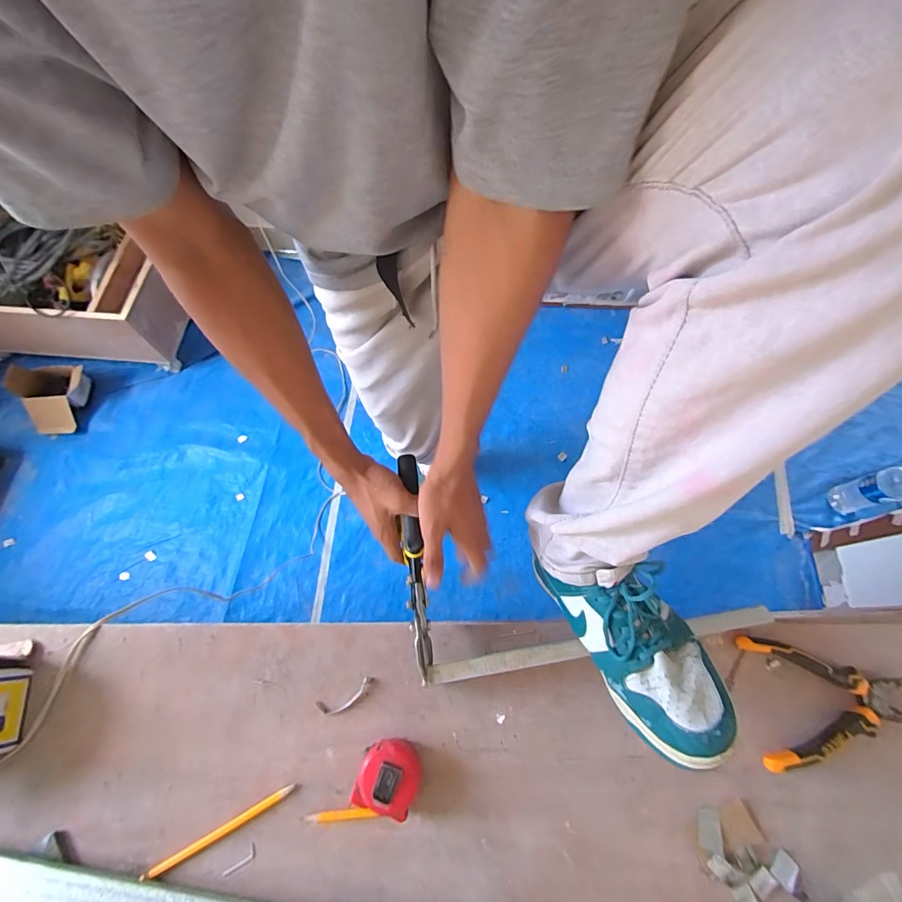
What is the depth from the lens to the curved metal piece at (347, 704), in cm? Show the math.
Edge pixels: (318, 710), (375, 681)
Real span parallel to the image plane ≈ 7.2 cm
Span in the image = √((375 − 318)² + (710 − 681)²) = 64 px
Focal length ≈ 440 px
Depth = focal length × real span / span in the image = 440 × 7.2 / 64 = 49.5 cm
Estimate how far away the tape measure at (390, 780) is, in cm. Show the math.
Edge pixels: (405, 739), (378, 815)
Real span parallel to the image plane ≈ 8.4 cm
Span in the image = √((405 − 378)² + (815 − 739)²) = 81 px
Depth = focal length × real span / span in the image = 440 × 8.4 / 81 = 45.6 cm
